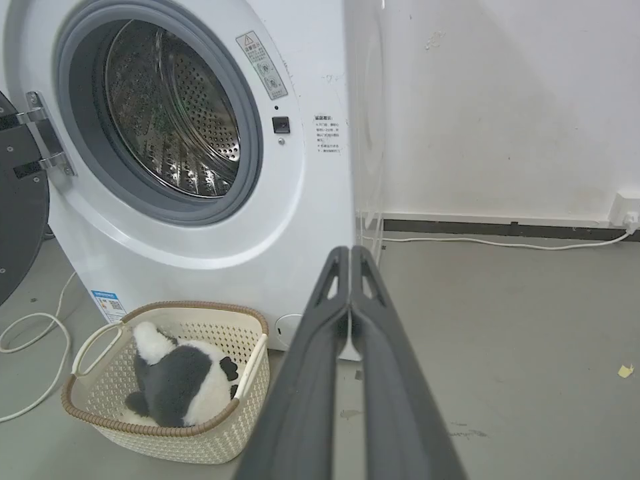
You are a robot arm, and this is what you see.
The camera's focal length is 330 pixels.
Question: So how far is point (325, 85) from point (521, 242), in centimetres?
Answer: roughly 84.6 centimetres

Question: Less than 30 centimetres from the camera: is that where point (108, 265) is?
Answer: no

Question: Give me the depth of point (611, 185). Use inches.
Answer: roughly 32.2 inches

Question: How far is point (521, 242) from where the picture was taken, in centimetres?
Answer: roughly 94.3 centimetres

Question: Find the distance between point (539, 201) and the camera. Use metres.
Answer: roughly 0.891 metres

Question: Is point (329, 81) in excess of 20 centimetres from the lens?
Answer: yes

